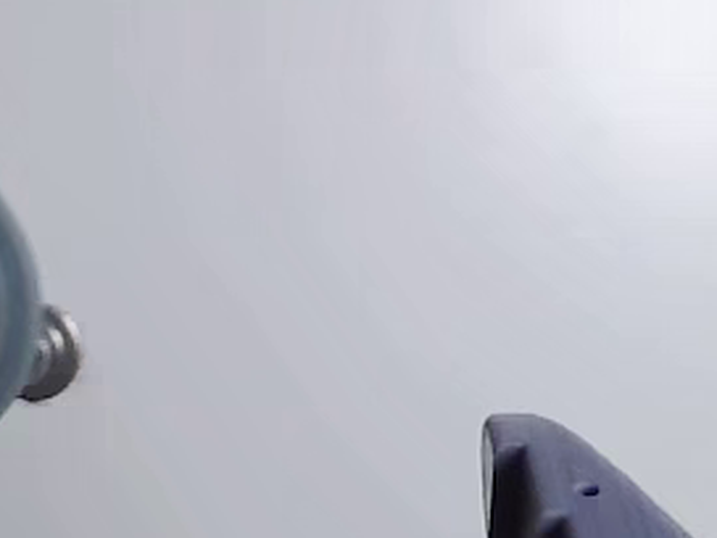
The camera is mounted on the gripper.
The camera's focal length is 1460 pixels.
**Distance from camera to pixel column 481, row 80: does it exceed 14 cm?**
yes

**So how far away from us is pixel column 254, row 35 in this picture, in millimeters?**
306 mm

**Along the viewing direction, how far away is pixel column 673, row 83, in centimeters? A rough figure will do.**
31 cm

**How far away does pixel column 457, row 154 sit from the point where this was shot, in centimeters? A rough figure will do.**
31 cm

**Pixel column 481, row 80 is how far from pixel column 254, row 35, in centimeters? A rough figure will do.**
5 cm

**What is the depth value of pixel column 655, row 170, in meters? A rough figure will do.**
0.31 m

